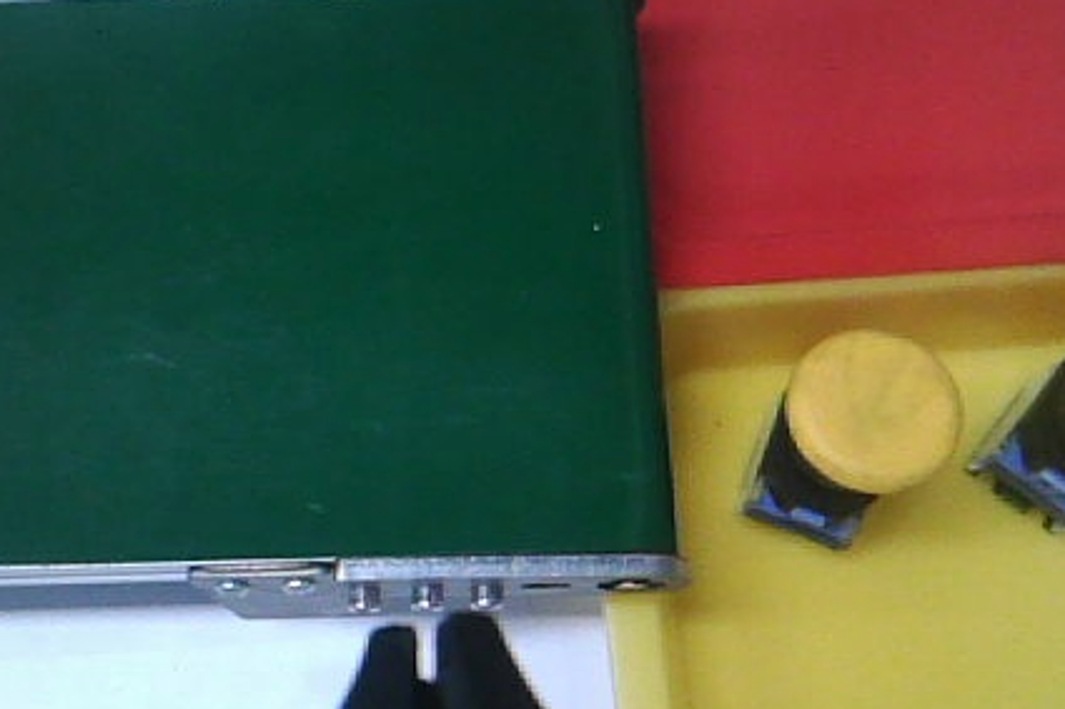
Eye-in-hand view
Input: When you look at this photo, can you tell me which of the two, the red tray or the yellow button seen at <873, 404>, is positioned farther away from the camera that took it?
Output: the red tray
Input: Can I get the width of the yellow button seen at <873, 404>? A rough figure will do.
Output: 4cm
